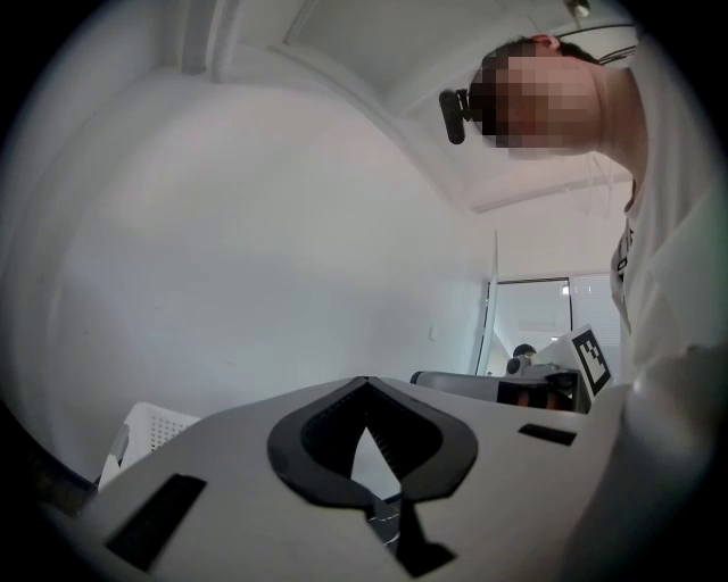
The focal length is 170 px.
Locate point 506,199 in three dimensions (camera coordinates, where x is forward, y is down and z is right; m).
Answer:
(1.616, -1.157, 1.790)

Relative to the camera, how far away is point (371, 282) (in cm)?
79.6

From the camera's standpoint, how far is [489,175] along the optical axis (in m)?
1.568

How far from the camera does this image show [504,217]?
1752 mm

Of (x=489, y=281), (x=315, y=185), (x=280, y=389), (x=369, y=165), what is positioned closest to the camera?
(x=280, y=389)

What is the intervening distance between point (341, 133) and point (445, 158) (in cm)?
158.7

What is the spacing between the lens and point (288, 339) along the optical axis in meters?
0.574

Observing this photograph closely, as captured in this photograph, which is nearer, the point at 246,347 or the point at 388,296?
the point at 246,347

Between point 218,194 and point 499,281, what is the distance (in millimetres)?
2334

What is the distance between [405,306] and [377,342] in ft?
0.866

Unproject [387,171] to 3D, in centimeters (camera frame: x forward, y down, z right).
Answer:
(90.6, -73.2, 14.5)

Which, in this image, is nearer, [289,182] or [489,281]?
[289,182]

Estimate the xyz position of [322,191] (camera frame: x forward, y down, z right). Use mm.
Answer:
(669, -435, -176)

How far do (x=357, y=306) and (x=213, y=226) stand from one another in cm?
62.6

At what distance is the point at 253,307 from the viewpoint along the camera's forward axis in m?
0.513

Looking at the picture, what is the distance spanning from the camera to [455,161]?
5.242ft

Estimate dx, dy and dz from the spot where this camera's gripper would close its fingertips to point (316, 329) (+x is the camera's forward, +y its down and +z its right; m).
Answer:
(0.527, 0.089, -0.186)

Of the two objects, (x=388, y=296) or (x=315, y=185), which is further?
(x=388, y=296)

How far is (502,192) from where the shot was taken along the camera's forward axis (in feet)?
5.288

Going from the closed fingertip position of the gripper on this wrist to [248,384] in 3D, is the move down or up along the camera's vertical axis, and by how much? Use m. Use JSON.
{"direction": "down", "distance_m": 0.265}

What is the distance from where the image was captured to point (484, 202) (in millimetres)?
1815

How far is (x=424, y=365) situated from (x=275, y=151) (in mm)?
1370

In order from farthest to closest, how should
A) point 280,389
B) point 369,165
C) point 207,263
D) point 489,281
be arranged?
1. point 489,281
2. point 369,165
3. point 280,389
4. point 207,263

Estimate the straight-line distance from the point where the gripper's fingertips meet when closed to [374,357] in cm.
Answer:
72.6

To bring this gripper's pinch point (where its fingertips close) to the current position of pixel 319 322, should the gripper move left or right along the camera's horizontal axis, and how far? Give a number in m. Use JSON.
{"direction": "left", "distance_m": 0.178}

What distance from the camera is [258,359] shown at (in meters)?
0.511

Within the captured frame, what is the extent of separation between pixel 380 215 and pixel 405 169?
0.508m
